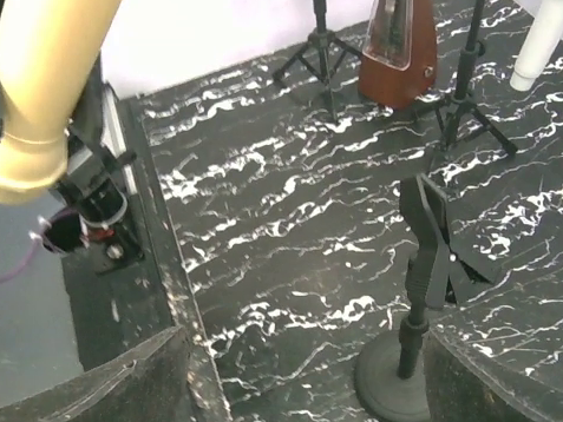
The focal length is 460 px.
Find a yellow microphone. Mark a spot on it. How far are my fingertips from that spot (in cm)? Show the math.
Where the fingertips would meet: at (304, 338), depth ≈ 14.9 cm
Yellow microphone: at (558, 6), depth ≈ 44.6 cm
Forward = object depth - fingertip depth = 44.6 - 14.9 = 29.7 cm
Right of the fingertips ≈ 24.5 cm
Down from the fingertips ≈ -28.4 cm
Straight-line distance = √(forward² + right² + down²) = √(29.7² + 24.5² + (-28.4)²) = 47.8 cm
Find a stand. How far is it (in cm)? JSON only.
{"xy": [447, 272], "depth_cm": 26.4}
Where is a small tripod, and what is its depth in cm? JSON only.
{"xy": [322, 37], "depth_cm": 68.8}
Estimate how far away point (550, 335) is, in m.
0.511
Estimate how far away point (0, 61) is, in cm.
17.5
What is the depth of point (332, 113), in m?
0.730
